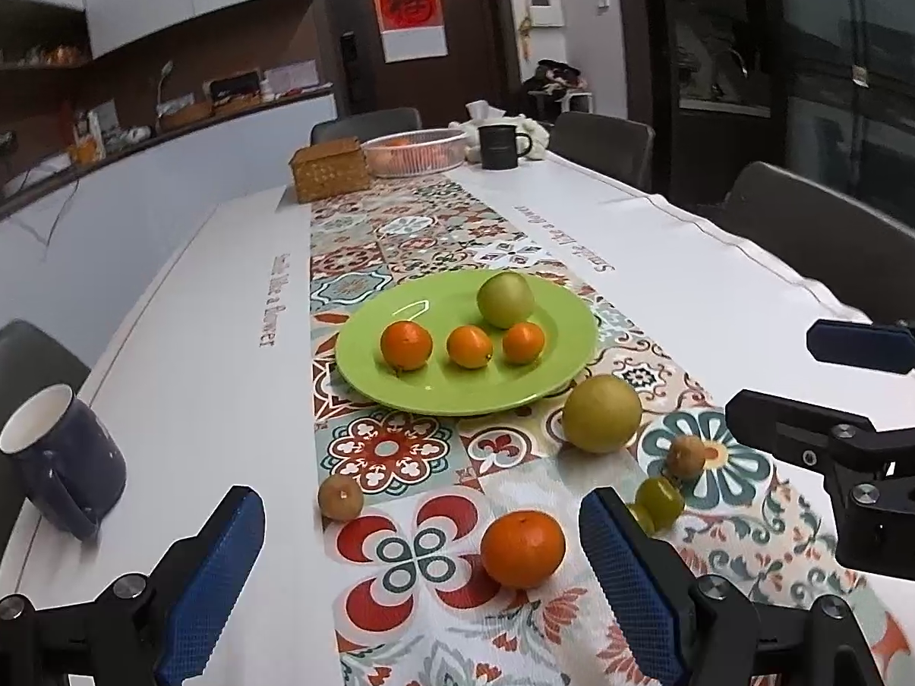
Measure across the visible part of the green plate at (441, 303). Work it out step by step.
True size: about 21.5 cm
Edges: (336, 343), (595, 343)
Size in pixels = 595 - 336 = 259 px
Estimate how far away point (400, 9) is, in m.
1.900
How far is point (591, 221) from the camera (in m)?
0.628
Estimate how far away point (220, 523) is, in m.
0.097
